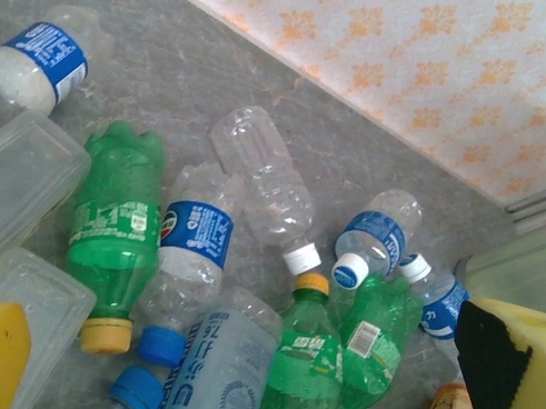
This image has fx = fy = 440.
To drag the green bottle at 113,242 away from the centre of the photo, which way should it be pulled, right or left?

left

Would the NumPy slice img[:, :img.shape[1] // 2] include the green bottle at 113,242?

yes

